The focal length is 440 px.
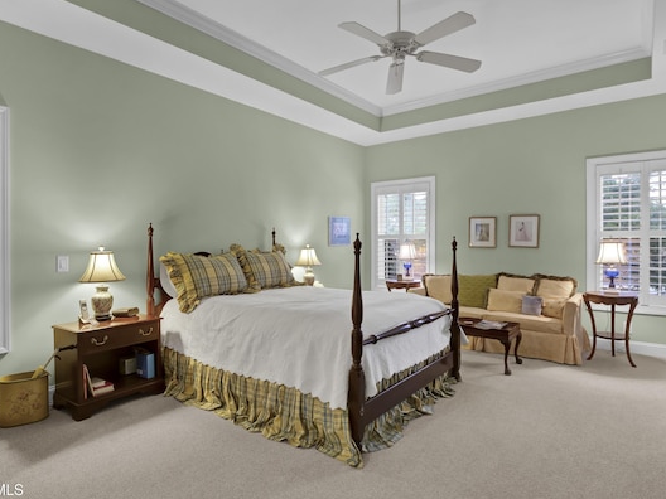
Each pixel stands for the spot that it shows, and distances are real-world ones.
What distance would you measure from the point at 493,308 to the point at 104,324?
4.43 meters

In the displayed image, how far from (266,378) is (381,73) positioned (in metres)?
3.86

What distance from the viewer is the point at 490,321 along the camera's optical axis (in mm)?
4861

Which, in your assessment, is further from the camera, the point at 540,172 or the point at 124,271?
the point at 540,172

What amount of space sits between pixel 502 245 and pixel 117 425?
5.22m

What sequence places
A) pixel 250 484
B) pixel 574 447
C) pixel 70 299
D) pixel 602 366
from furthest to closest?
1. pixel 602 366
2. pixel 70 299
3. pixel 574 447
4. pixel 250 484

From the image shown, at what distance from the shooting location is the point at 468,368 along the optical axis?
470 centimetres

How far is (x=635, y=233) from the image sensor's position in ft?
17.6

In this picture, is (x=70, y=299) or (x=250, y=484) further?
(x=70, y=299)

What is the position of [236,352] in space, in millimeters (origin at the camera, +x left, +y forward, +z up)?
(754, 3370, -800)

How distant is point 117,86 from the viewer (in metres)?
3.96

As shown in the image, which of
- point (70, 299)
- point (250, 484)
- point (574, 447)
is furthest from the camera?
point (70, 299)

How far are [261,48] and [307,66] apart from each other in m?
0.69

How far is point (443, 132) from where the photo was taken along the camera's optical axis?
22.1ft

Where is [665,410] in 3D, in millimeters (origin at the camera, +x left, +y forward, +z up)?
(-2615, 3570, -1268)

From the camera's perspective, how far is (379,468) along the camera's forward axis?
263 centimetres

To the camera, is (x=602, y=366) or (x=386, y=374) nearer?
(x=386, y=374)

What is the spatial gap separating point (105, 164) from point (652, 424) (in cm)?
489

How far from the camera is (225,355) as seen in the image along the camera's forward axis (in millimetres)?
3451

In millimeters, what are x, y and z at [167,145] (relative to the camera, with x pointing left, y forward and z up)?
(1707, 4400, 1070)

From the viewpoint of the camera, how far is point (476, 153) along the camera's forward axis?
6438 millimetres

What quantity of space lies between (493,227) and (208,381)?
14.8ft

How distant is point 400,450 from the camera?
113 inches
